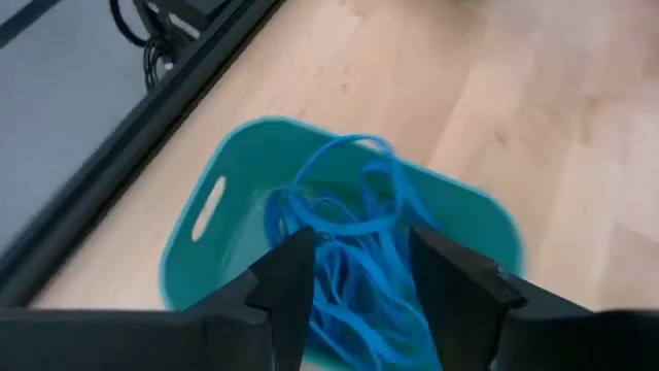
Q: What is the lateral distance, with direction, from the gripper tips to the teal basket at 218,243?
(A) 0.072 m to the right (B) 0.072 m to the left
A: (B) 0.072 m to the left
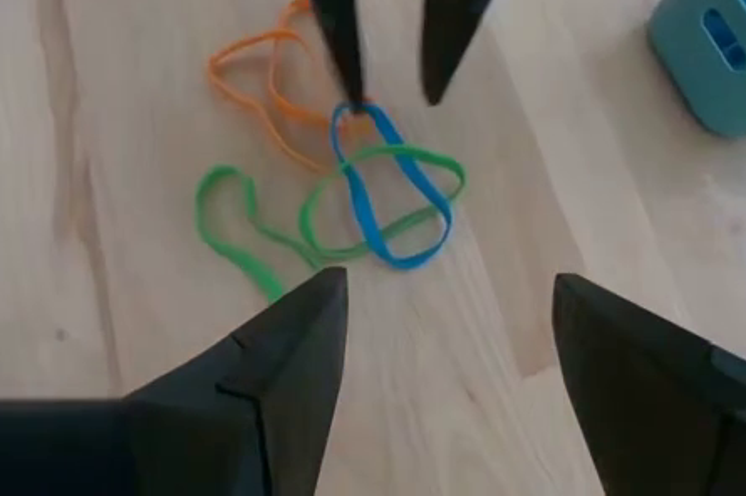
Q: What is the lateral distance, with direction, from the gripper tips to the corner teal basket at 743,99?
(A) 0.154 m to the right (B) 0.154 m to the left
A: (A) 0.154 m to the right
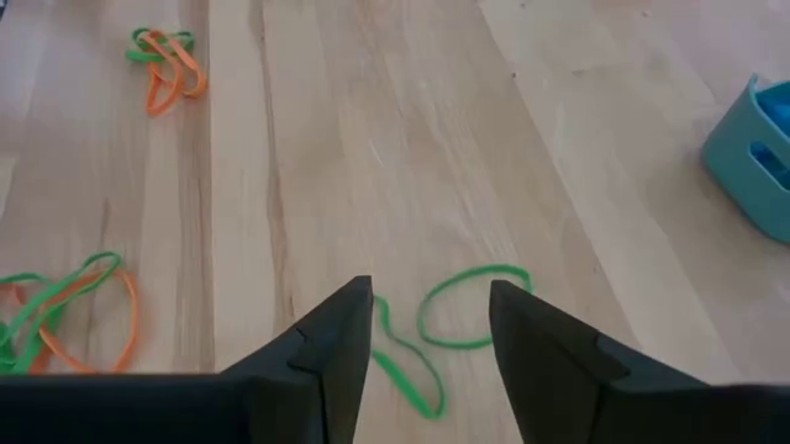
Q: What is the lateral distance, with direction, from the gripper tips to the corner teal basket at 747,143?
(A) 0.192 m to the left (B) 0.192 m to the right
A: (B) 0.192 m to the right
